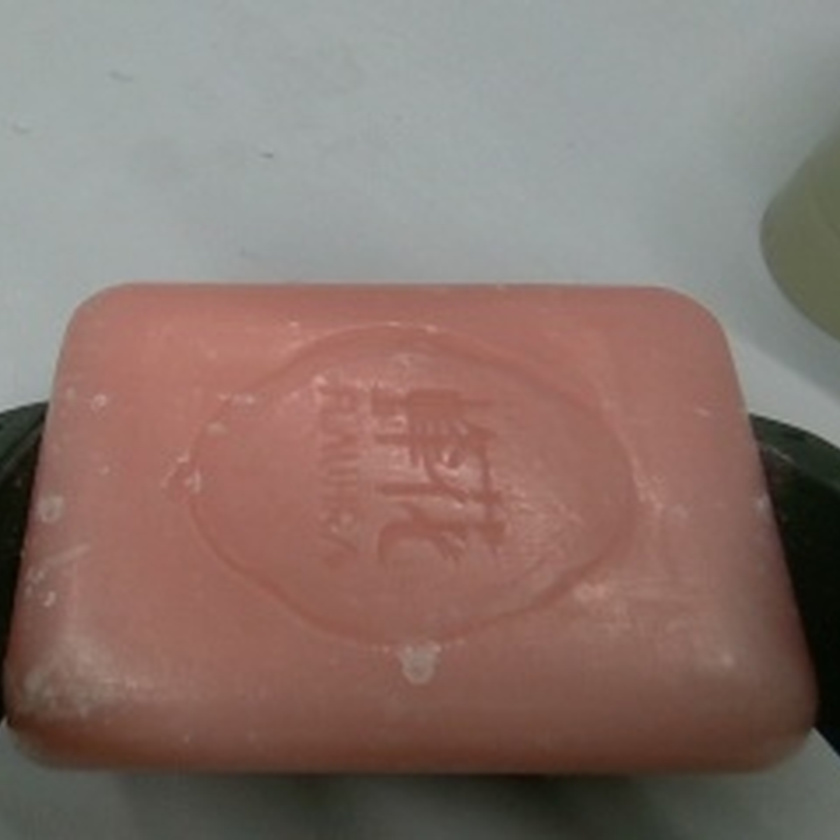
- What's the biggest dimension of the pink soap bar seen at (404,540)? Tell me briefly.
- 0.07 meters.
